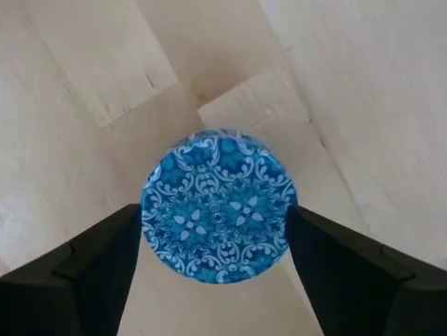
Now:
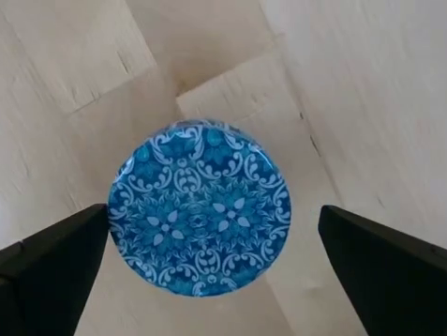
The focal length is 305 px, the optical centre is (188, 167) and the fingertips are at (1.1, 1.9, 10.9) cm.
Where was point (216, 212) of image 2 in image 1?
[233, 209]
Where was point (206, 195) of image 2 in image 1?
[224, 195]
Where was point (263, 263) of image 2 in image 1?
[277, 251]
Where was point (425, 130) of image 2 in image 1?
[426, 127]
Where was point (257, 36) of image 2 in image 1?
[267, 50]
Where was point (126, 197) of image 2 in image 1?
[156, 200]
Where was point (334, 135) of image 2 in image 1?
[341, 135]
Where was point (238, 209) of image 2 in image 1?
[252, 206]
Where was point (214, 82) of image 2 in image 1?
[230, 93]
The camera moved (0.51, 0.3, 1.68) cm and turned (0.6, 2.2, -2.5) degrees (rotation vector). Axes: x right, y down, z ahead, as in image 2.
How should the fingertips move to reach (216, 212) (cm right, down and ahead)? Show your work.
Same point in image 1: (233, 209)
Lens distortion: small
Without the rotation = (233, 209) rotated by (-0.6, -2.2, 2.5) degrees = (219, 214)
Shift in x = 219 − 216 = 3 px, too small to triangulate
Estimated depth ≈ 10.1 cm
Right of the camera = (x − centre x) × depth ÷ focal length = (216 − 188) × 10.1 ÷ 305 = 0.9 cm
Down from the camera = (y − centre y) × depth ÷ focal length = (212 − 167) × 10.1 ÷ 305 = 1.5 cm
Offset = (right, down, depth) − fingertips = (0.9, 1.5, 10.1) − (1.1, 1.9, 10.9) = (-0.2, -0.4, -0.8) cm
Between the fingers? yes
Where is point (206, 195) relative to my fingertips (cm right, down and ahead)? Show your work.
Same point in image 1: (224, 195)
Lens distortion: small
Without the rotation = (224, 195) rotated by (-0.6, -2.2, 2.5) degrees = (211, 199)
Shift in x = 211 − 206 = 5 px, too small to triangulate
Estimated depth ≈ 10.0 cm
Right of the camera = (x − centre x) × depth ÷ focal length = (206 − 188) × 10.0 ÷ 305 = 0.6 cm
Down from the camera = (y − centre y) × depth ÷ focal length = (195 − 167) × 10.0 ÷ 305 = 0.9 cm
Offset = (right, down, depth) − fingertips = (0.6, 0.9, 10.0) − (1.1, 1.9, 10.9) = (-0.5, -1.0, -0.9) cm
Between the fingers? maybe
